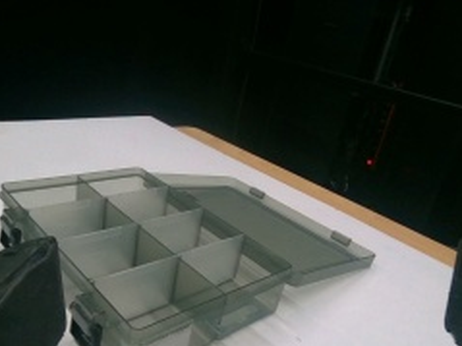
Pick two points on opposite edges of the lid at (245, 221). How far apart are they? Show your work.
Actual size ≈ 20.7 cm
Edge pixels: (157, 174), (343, 274)
Size in pixels = √((343 − 157)² + (274 − 174)²) = 211 px
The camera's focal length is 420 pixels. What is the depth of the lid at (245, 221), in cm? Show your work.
Depth = focal length × actual size / size in pixels = 420 × 20.7 / 211 = 41.2 cm
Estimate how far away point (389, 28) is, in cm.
180.5
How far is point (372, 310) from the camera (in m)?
0.337
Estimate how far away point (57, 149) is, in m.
0.528
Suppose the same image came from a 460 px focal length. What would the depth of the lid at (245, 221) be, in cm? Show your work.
Depth = focal length × actual size / size in pixels = 460 × 20.7 / 211 = 45.1 cm
